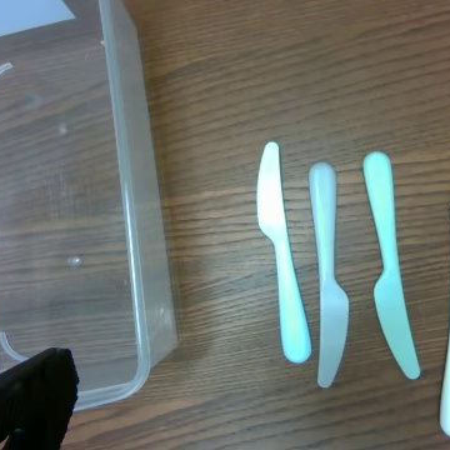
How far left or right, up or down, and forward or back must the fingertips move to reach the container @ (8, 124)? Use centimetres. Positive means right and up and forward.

[-23.6, 0.0, 30.1]

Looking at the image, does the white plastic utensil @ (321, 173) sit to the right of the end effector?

yep

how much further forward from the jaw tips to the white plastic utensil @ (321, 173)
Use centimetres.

24.7

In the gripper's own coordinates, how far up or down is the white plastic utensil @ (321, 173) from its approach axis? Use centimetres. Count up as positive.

-2.9

